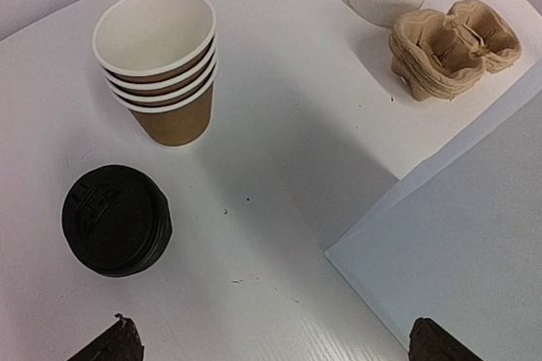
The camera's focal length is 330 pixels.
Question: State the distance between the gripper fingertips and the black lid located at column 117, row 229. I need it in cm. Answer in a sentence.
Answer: The distance from the fingertips to the black lid located at column 117, row 229 is 18.4cm.

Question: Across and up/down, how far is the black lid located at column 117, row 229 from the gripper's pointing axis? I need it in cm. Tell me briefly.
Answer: Move 12.3cm left and 5.2cm down.

